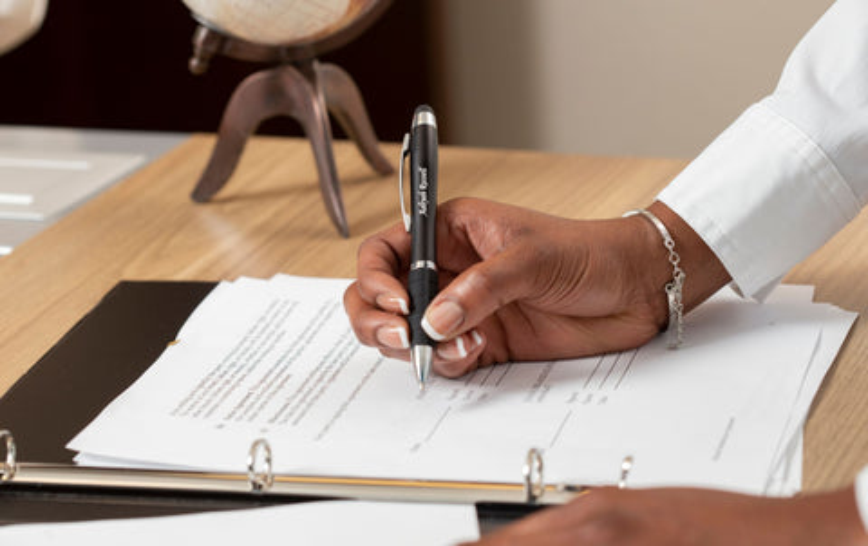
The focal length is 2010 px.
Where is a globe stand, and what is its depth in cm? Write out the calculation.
Location: (292, 100)
Endpoints: (192, 56), (391, 172)
Span in the image = √((391 - 192)² + (172 - 56)²) = 230 px
True span ≈ 13.5 cm
Distance from the camera = focal length × true span / span in the image = 2010 × 13.5 / 230 = 118.0 cm
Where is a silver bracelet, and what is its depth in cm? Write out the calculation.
Location: (671, 284)
Endpoints: (653, 214), (682, 342)
Span in the image = √((682 - 653)² + (342 - 214)²) = 131 px
True span ≈ 6.2 cm
Distance from the camera = focal length × true span / span in the image = 2010 × 6.2 / 131 = 95.1 cm
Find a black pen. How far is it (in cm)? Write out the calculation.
Location: (420, 232)
Endpoints: (420, 387), (424, 105)
Span in the image = √((424 - 420)² + (387 - 105)²) = 282 px
True span ≈ 13.2 cm
Distance from the camera = focal length × true span / span in the image = 2010 × 13.2 / 282 = 94.1 cm
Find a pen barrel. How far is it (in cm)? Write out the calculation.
Location: (424, 192)
Endpoints: (424, 259), (431, 114)
Span in the image = √((431 - 424)² + (259 - 114)²) = 145 px
True span ≈ 6.8 cm
Distance from the camera = focal length × true span / span in the image = 2010 × 6.8 / 145 = 94.3 cm
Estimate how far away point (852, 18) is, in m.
0.985
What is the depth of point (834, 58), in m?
0.984
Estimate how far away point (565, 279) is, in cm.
92.6
